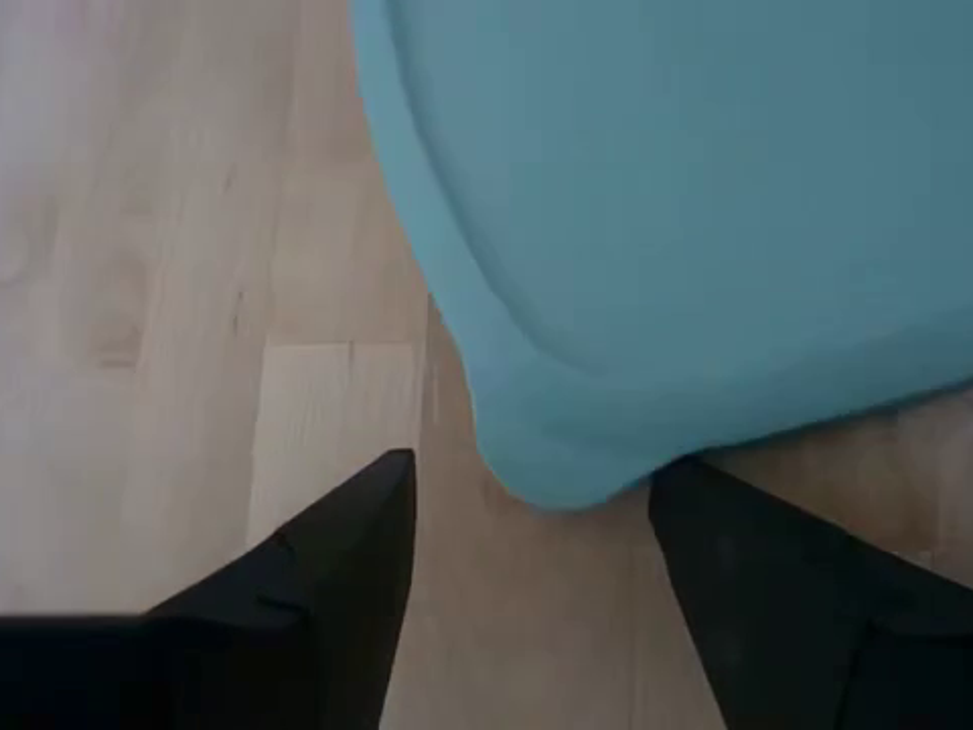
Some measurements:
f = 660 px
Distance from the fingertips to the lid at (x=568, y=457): 0.7 centimeters.
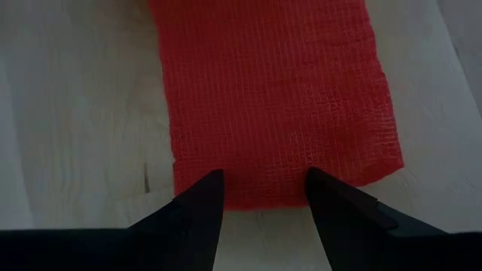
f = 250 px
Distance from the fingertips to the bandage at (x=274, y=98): 3.5 centimeters.
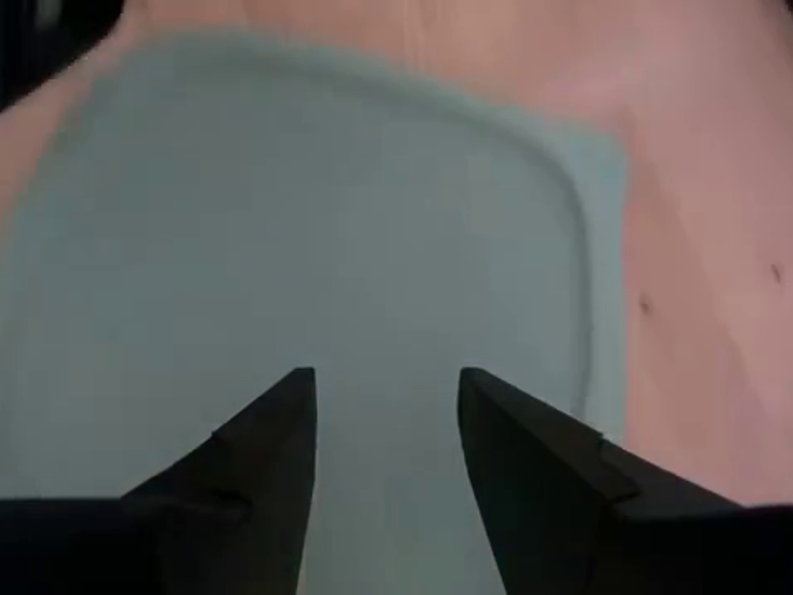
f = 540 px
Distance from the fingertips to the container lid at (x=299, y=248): 11.5 centimeters.
